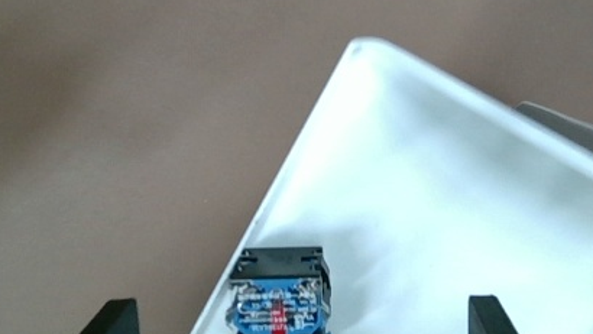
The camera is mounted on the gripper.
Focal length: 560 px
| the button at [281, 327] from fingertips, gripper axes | left: 1 cm, then down: 3 cm, then forward: 5 cm |
